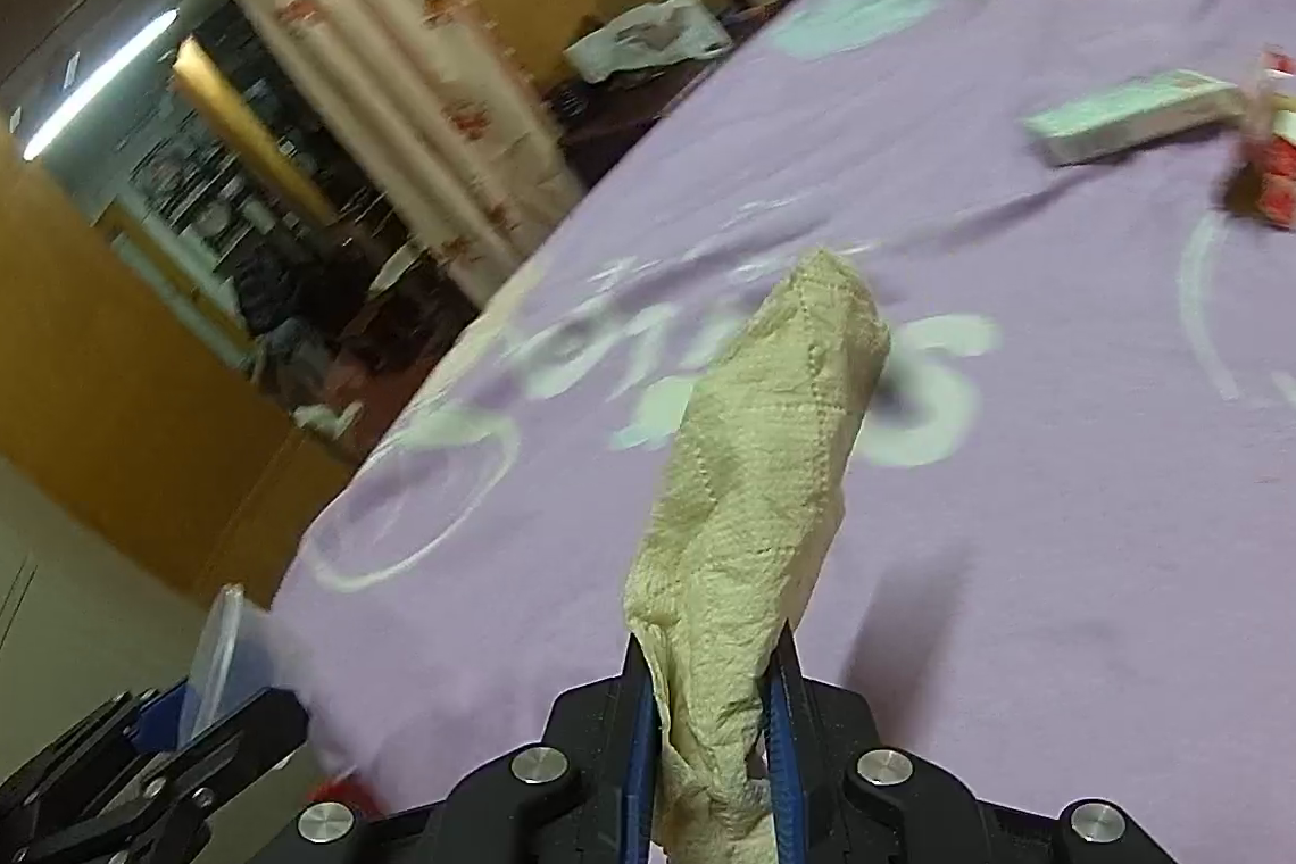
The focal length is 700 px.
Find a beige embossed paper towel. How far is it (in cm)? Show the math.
Location: (754, 503)
Opposite edges: (627, 577), (806, 606)
Size in pixels = sqrt((806 - 627)^2 + (606 - 577)^2) = 181 px
Actual size: about 2.9 cm
Depth = focal length * actual size / size in pixels = 700 * 2.9 / 181 = 11.2 cm
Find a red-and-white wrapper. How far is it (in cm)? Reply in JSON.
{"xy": [1274, 166], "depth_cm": 19.3}
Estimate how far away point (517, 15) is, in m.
1.685
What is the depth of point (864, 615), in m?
0.203
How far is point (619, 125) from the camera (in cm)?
167.7
